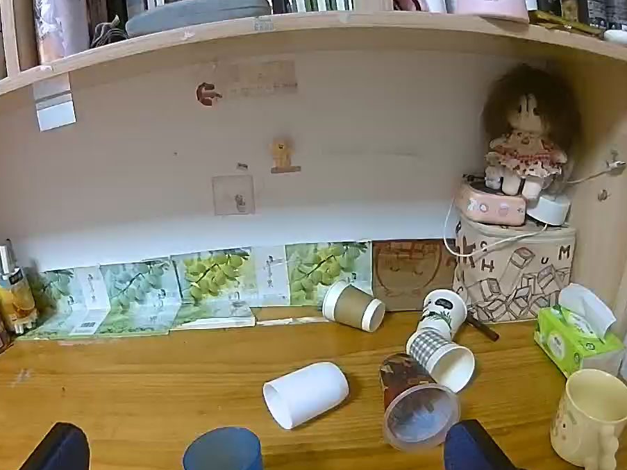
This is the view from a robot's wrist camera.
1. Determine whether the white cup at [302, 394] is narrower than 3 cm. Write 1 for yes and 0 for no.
0
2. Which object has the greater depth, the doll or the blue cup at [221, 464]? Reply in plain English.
I think the doll.
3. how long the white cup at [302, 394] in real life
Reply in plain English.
It's 10.2 cm long.
